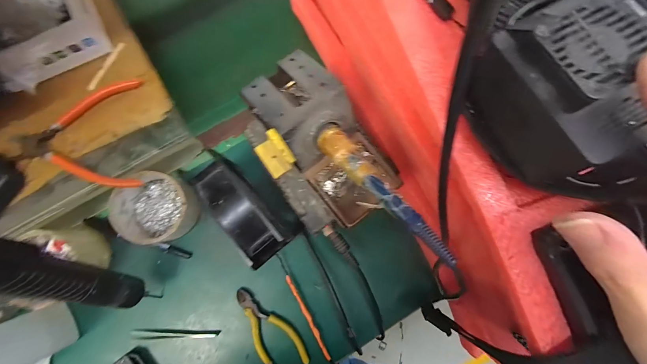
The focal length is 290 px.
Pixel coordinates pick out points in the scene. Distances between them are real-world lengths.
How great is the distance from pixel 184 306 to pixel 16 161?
0.246 meters

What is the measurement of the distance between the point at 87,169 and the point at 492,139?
1.299 ft

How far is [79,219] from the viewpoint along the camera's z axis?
0.352 m

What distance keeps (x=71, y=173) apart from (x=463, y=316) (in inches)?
19.16

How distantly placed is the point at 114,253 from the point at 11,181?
0.417 feet

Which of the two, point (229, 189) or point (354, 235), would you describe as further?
point (354, 235)

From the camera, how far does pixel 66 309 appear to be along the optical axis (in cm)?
34.1

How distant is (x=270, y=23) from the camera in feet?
1.412

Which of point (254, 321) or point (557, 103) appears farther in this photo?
point (254, 321)

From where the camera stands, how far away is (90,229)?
0.357 meters

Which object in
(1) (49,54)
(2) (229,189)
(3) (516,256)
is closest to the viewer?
(3) (516,256)

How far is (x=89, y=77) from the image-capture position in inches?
13.19

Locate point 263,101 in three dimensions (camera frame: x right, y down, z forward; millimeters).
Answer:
(-51, -68, 245)

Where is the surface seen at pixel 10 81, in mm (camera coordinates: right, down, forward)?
(-325, -104, 298)

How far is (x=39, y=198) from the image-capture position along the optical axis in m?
0.317

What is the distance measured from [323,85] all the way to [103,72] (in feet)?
0.928

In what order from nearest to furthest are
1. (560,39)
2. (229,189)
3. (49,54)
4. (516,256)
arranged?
(560,39) < (516,256) < (229,189) < (49,54)

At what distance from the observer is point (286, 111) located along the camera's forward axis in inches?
9.19

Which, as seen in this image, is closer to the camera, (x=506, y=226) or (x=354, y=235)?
(x=506, y=226)

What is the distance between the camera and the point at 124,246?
36.6cm

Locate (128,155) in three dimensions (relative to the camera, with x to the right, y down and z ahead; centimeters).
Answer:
(-21.6, -3.0, 31.9)

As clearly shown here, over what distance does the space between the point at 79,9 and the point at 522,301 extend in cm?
47.7

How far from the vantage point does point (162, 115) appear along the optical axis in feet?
1.082
